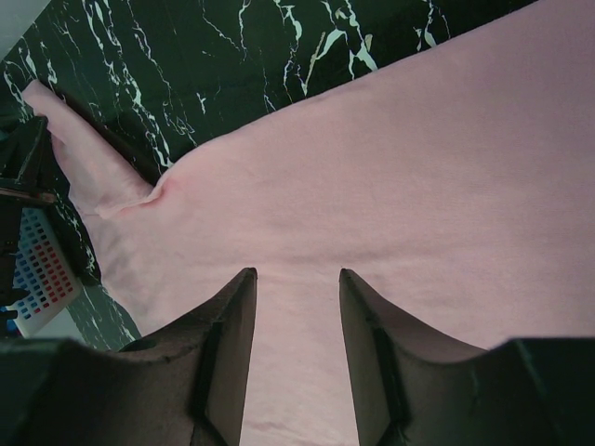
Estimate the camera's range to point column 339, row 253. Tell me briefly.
Somewhere near 25.8 cm.
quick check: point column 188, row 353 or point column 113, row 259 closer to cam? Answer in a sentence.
Point column 188, row 353 is closer.
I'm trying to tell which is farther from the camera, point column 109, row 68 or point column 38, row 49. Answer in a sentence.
Point column 38, row 49 is more distant.
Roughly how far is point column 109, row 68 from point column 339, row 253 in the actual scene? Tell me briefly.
Best guess: 26.5 cm.
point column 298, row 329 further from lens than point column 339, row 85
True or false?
True.
